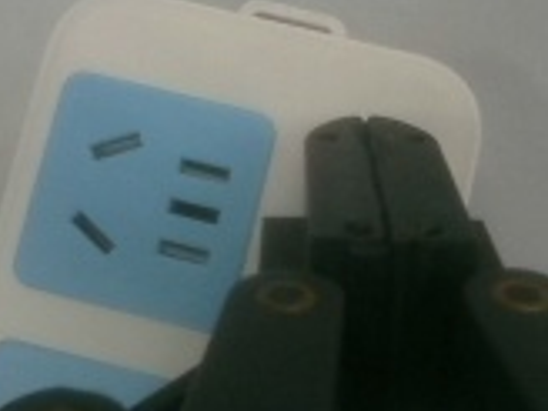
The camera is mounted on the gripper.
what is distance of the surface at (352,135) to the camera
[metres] It's about 0.107 m away.
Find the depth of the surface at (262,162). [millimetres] Estimated at 111 mm.
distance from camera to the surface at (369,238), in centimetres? Approximately 7.7 cm.
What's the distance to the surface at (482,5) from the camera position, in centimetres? 13.8 cm from the camera.
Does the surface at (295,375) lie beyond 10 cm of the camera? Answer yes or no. No
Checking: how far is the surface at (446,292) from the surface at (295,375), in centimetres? Just about 2.3 cm.
